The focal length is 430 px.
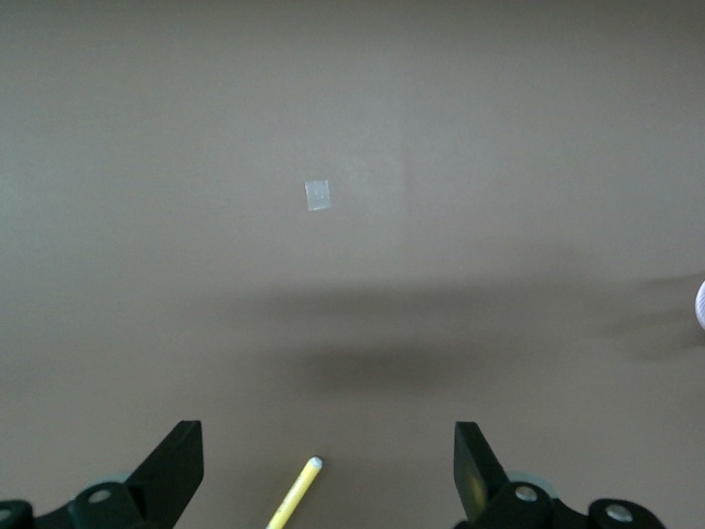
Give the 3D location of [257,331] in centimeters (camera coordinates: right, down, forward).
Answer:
(-10.8, 6.8, 46.9)

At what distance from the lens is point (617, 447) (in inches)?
18.67

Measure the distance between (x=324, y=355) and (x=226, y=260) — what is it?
0.487 ft

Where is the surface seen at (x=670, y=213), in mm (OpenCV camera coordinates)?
(329, -59, 443)

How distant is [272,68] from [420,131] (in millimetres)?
165

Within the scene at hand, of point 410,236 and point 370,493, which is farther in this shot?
point 370,493

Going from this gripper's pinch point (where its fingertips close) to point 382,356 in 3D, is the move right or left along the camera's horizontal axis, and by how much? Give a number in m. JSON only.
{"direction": "right", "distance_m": 0.040}

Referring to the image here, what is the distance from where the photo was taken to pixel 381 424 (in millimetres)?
478

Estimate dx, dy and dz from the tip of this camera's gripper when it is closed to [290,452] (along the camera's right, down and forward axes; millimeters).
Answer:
(-64, 146, 320)

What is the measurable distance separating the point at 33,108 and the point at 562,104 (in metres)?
0.551

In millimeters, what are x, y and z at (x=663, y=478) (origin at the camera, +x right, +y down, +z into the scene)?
(346, 236, 477)

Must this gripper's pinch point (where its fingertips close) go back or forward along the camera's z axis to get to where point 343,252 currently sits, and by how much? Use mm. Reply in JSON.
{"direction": "forward", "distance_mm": 293}

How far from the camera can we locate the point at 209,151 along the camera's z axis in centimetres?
44.8

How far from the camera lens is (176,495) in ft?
0.425

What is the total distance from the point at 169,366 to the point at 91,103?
29.3cm

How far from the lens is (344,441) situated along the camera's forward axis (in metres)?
0.481

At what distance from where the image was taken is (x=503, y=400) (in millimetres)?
471

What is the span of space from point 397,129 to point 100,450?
0.492 meters

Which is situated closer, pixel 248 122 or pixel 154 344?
pixel 248 122

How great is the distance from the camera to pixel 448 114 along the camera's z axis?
0.438m

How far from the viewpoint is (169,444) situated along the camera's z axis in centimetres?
13.1

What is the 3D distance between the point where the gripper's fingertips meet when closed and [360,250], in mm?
304

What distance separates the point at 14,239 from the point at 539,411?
60.8cm

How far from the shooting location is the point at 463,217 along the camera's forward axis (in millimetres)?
450
